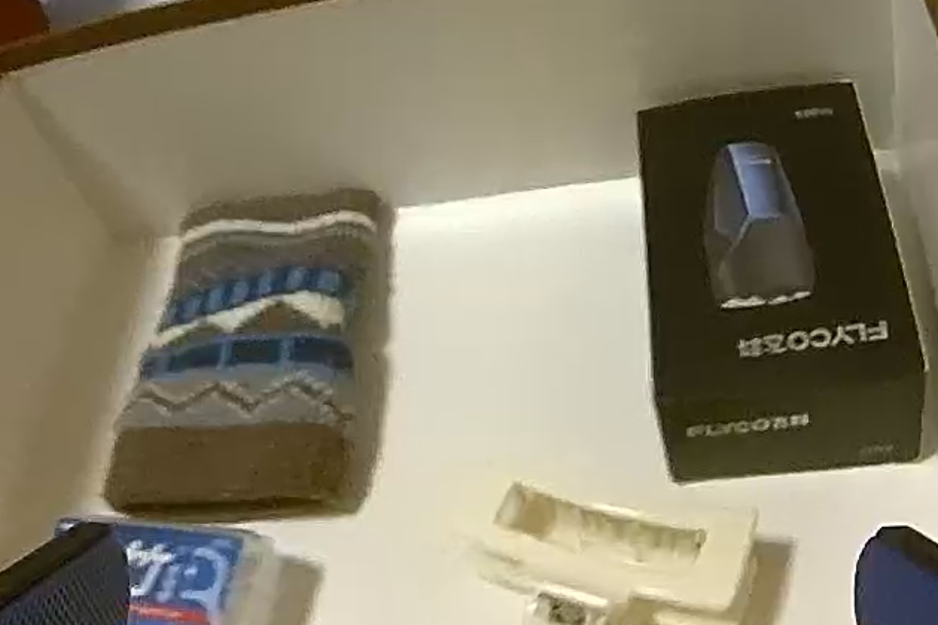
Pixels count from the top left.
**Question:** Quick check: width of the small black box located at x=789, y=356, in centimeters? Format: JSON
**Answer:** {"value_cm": 7.7}

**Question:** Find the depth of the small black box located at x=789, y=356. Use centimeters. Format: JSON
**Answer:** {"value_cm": 31.0}

